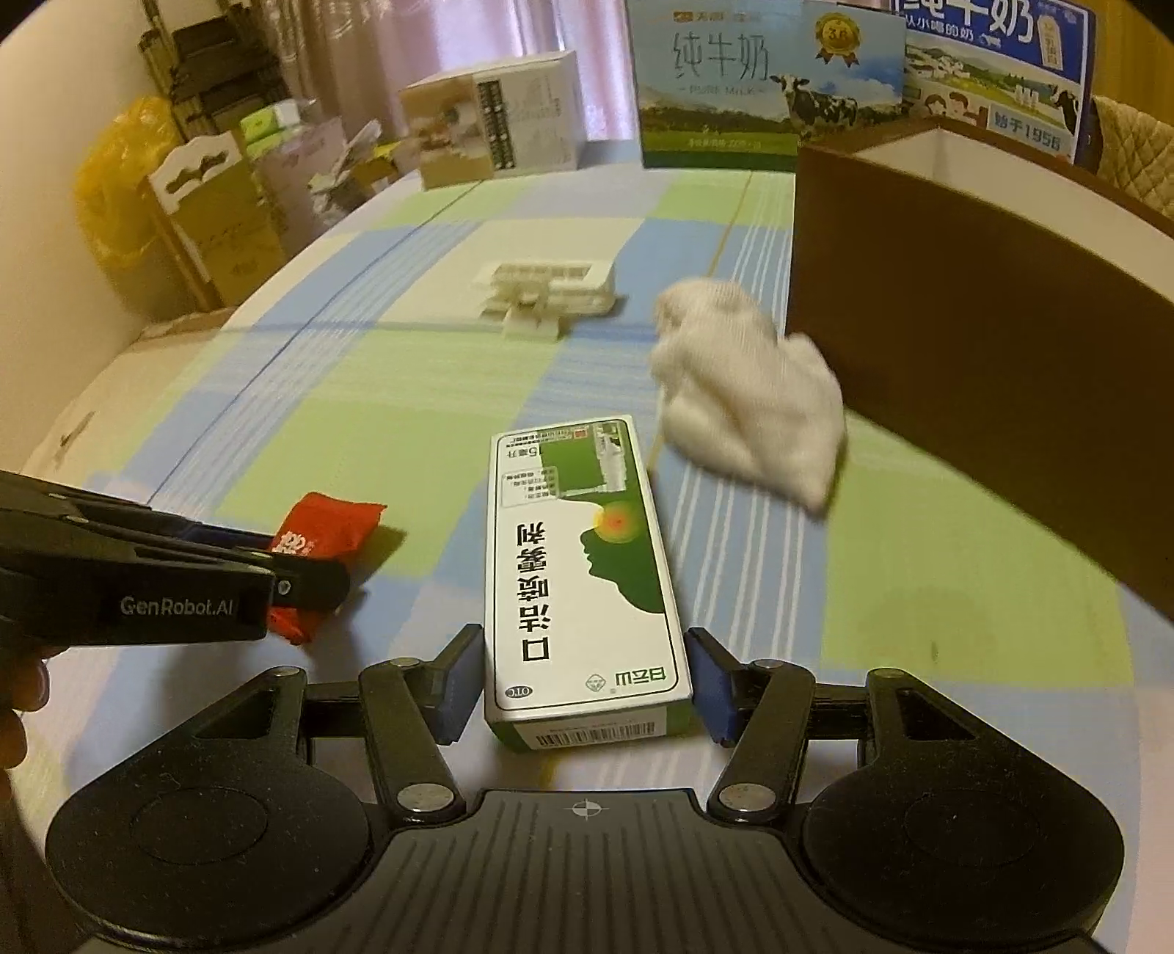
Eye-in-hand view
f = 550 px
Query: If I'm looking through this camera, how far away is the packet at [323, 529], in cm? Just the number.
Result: 19.3
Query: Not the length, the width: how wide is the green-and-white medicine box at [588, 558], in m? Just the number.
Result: 0.049
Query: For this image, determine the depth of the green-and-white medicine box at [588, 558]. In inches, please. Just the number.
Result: 5.8
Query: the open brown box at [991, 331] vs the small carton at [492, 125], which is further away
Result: small carton
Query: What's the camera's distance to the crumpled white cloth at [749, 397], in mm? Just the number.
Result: 188
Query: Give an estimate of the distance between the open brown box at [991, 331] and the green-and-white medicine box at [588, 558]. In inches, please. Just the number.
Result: 6.6
